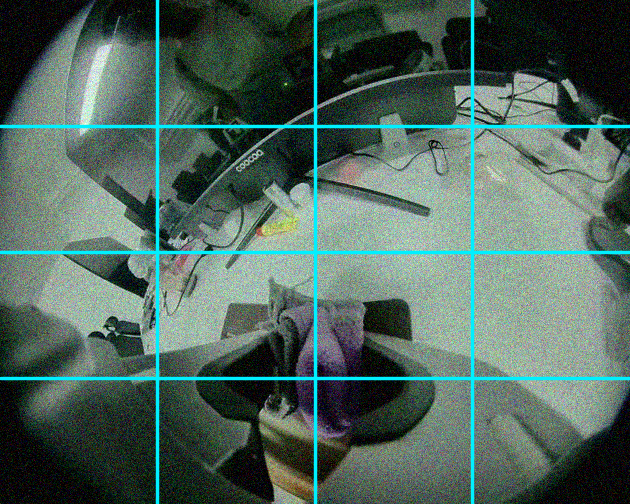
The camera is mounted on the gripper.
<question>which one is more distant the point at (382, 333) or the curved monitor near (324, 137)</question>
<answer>The curved monitor near (324, 137).</answer>
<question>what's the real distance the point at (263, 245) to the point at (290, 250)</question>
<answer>0.069 m.</answer>
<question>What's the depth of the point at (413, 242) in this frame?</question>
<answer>0.122 m.</answer>
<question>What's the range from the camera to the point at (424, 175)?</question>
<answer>0.148 m.</answer>
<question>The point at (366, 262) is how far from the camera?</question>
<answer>0.137 m.</answer>
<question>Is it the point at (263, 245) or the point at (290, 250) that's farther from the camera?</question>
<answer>The point at (263, 245).</answer>
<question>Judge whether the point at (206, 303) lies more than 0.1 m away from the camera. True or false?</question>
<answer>True.</answer>
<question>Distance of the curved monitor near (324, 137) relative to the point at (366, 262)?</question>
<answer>0.213 m.</answer>
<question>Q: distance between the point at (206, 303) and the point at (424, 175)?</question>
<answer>0.428 m.</answer>
